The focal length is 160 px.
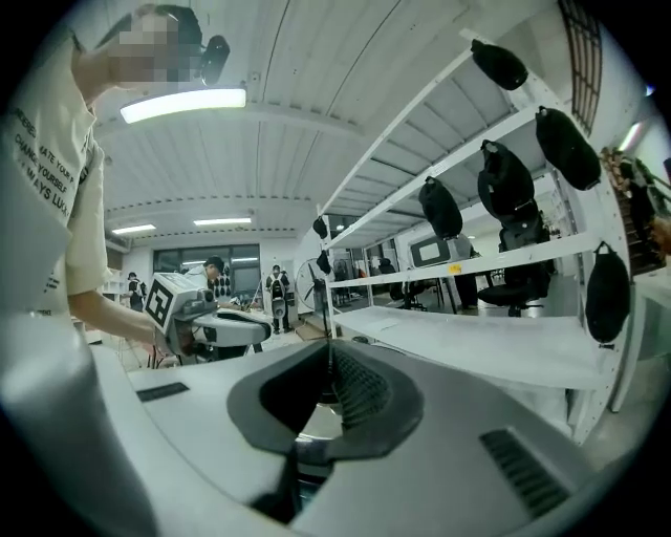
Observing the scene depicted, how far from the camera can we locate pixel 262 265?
4.45 meters

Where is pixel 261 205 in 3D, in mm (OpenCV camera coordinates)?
(-1492, -1235, 3050)

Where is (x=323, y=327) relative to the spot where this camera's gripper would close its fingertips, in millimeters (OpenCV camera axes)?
(-182, 1231, 2950)

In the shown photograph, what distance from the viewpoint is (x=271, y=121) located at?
126.1 centimetres

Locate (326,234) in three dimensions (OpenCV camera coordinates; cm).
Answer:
(-7.2, -34.1, 180.3)

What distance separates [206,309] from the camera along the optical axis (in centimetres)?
20.8

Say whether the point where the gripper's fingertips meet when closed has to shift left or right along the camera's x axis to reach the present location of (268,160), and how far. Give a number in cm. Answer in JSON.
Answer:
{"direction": "left", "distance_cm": 95.7}

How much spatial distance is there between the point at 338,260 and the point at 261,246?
104.24 inches

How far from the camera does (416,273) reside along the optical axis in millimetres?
724

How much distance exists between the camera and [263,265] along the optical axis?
14.624ft

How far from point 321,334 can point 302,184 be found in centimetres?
285.4

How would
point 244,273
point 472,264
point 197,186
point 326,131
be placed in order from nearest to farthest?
1. point 472,264
2. point 326,131
3. point 197,186
4. point 244,273

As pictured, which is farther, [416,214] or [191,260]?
[191,260]

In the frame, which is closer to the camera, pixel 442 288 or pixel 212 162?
pixel 212 162

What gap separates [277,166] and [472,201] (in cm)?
255.2

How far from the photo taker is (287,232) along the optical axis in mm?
4958

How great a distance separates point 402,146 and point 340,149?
59.17 inches

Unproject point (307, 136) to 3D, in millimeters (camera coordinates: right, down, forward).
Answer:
(-329, -1671, 1744)

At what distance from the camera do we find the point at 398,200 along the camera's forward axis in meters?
0.79

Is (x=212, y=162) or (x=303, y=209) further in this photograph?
(x=303, y=209)

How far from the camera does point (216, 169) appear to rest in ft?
6.25

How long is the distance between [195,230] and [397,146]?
507.2 cm

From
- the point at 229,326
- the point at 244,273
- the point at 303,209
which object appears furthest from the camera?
the point at 244,273

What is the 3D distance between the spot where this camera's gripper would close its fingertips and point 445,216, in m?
0.64

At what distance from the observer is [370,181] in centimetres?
130.6

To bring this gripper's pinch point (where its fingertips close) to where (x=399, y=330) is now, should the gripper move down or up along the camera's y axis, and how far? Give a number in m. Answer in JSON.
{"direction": "down", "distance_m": 0.413}

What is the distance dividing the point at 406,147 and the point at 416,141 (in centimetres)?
8.5
